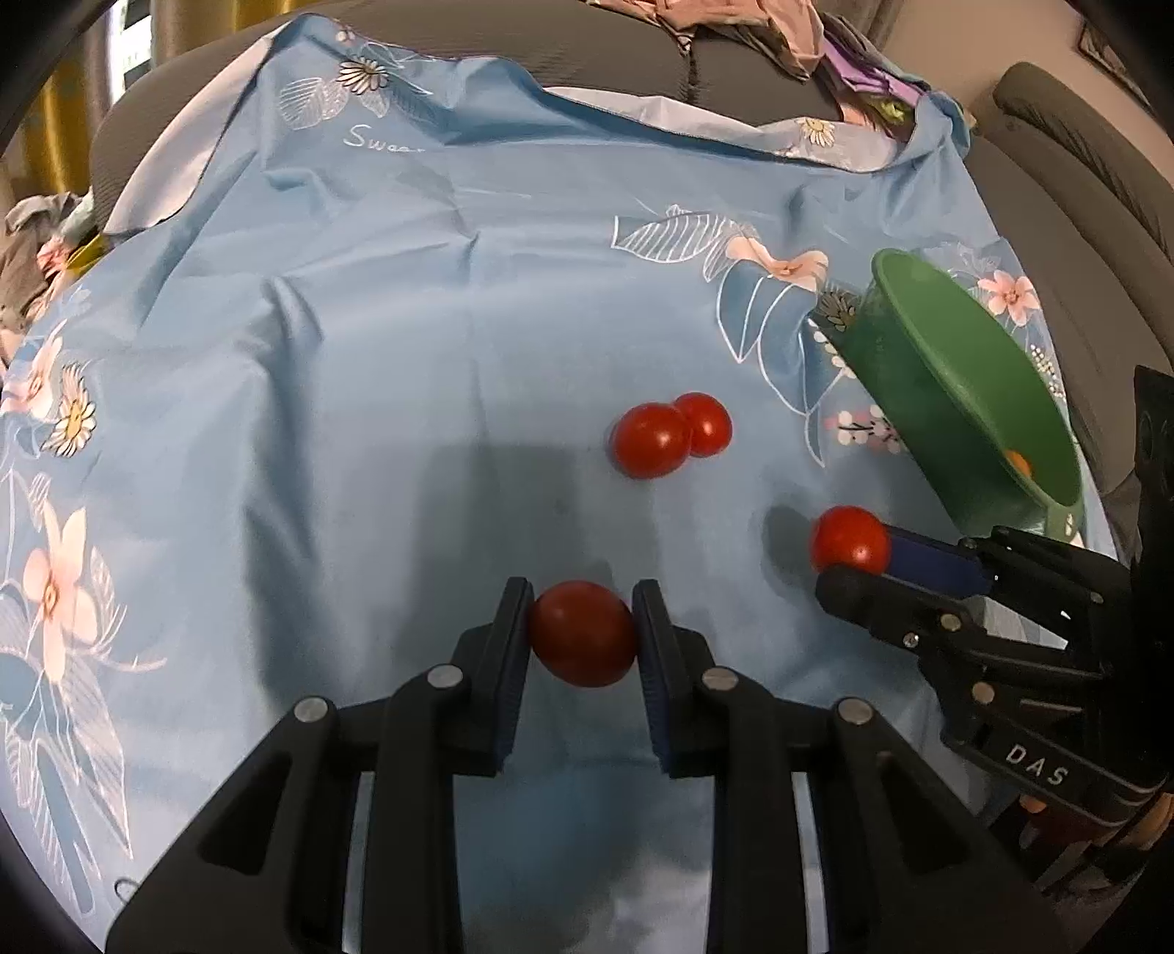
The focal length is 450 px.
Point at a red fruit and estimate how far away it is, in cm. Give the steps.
Pixel: (711, 422)
Edge pixels: (695, 392), (717, 452)
Size in the image = √((717 − 695)² + (452 − 392)²) = 64 px
Actual size ≈ 2.8 cm
Depth = focal length × actual size ÷ size in the image = 450 × 2.8 ÷ 64 = 19.7 cm
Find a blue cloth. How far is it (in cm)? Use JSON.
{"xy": [332, 402], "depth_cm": 17.8}
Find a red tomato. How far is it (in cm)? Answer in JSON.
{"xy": [580, 627], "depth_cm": 10.0}
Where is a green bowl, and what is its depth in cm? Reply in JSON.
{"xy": [960, 392], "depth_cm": 14.6}
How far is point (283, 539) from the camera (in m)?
0.13
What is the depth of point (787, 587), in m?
0.17
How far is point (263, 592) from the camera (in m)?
0.11
